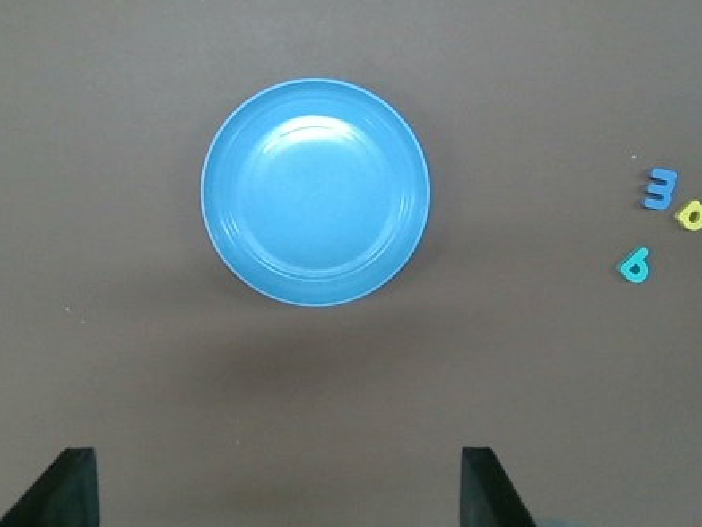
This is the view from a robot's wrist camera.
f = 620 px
point (142,403) camera range: 58.1 cm
the blue plate located at (315,191) distance from lens: 54.7 cm
point (39,400) distance from the blue plate located at (315,191): 32.7 cm
depth at point (39,400): 57.3 cm
distance between point (526,46) and point (271,196): 26.1 cm
Euclidean distance point (167,438) to point (575,362): 39.7 cm
point (142,403) to point (476,440) dist: 32.3 cm
distance camera to point (526,46): 54.2 cm
